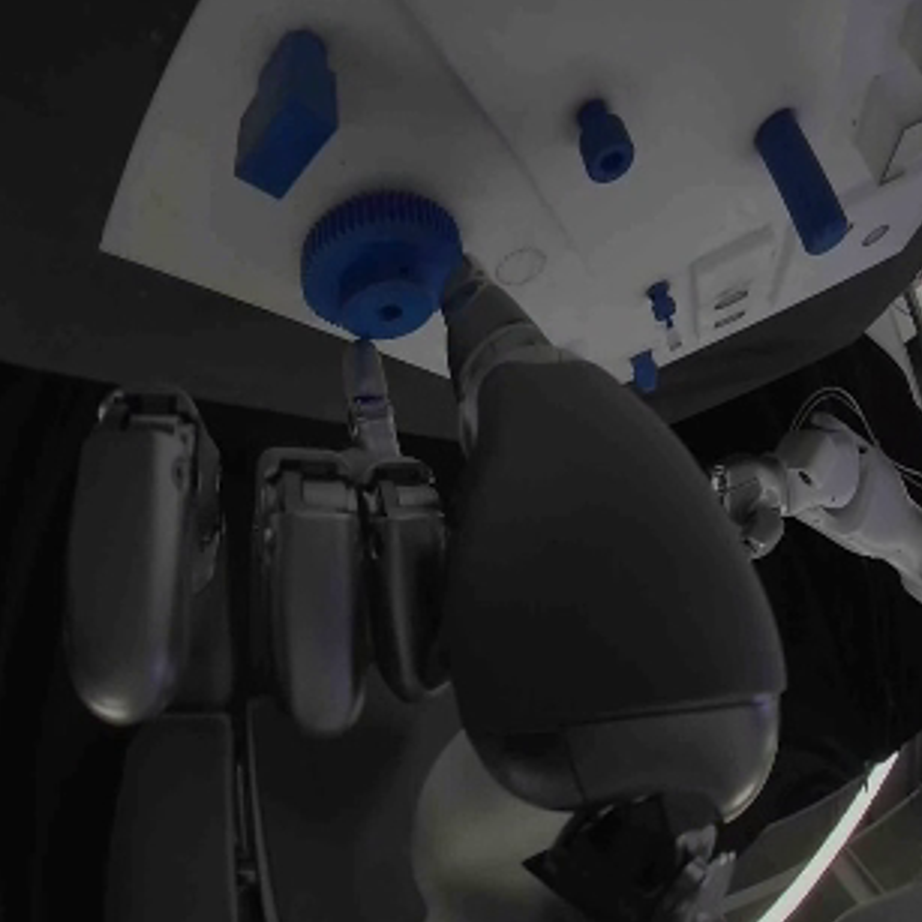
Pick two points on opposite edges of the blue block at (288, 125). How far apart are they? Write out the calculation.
Real size ≈ 3.1 cm
Edge pixels: (263, 189), (323, 39)
Size in the image = √((323 − 263)² + (189 − 39)²) = 162 px
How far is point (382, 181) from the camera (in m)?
0.12
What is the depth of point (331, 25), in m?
0.07
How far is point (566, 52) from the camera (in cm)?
7.5
